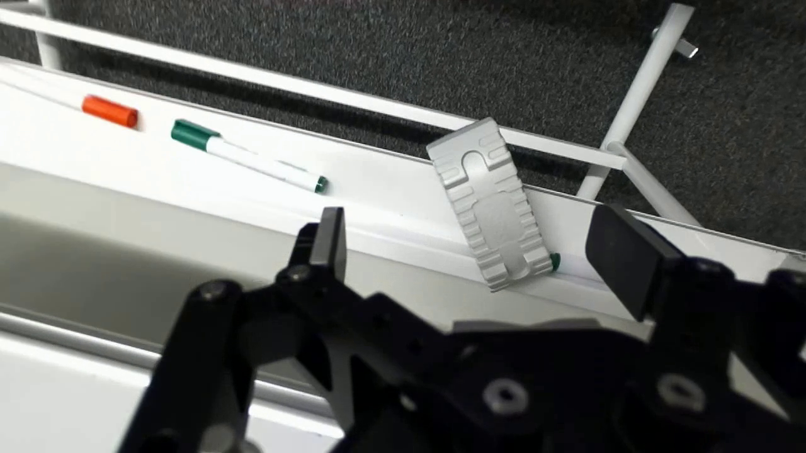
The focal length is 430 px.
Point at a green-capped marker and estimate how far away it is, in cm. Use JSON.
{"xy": [252, 162], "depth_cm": 36.1}
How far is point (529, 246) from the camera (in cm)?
30.8
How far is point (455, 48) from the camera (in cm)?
95.9
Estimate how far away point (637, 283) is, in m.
0.14
